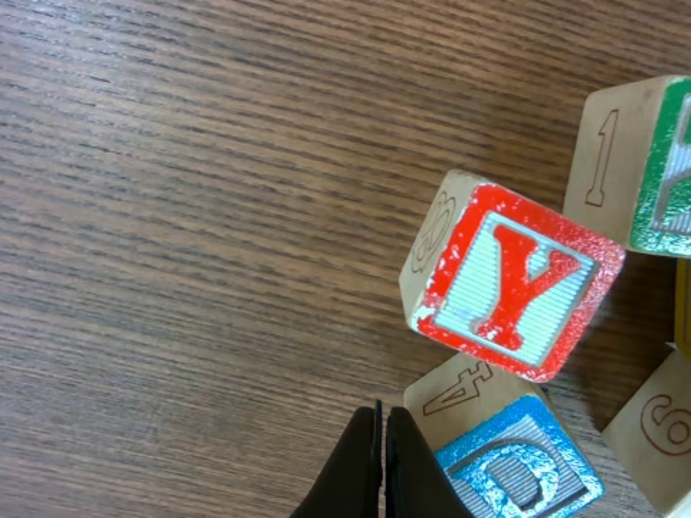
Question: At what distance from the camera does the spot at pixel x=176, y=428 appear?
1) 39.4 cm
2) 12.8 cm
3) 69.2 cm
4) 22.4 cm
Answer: 2

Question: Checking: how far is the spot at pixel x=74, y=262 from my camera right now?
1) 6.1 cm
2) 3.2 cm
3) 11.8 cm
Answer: 3

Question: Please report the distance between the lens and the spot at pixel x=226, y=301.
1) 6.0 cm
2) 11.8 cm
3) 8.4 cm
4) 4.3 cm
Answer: 2

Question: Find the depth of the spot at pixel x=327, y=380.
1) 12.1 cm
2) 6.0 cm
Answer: 1

